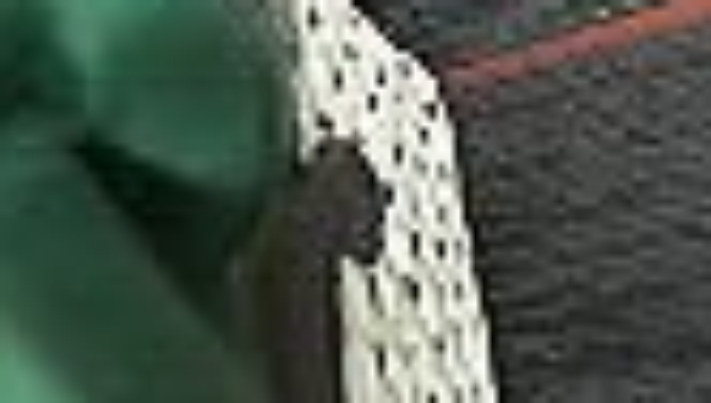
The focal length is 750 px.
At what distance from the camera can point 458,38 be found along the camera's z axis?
1.003ft

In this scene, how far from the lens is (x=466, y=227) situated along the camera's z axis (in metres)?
0.290

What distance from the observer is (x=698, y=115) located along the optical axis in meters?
0.276

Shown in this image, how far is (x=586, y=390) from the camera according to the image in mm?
275

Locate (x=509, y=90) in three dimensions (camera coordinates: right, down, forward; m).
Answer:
(0.057, -0.042, 0.296)

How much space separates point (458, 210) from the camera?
285 millimetres

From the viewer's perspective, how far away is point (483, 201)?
29.4 cm

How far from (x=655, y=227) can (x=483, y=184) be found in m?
0.059

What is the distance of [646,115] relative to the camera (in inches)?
11.06

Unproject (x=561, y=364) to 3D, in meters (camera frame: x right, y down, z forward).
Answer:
(0.071, 0.058, 0.279)

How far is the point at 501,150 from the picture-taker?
29.5cm

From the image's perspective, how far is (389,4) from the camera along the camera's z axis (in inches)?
12.48

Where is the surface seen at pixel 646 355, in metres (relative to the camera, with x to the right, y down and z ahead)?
(0.097, 0.053, 0.271)
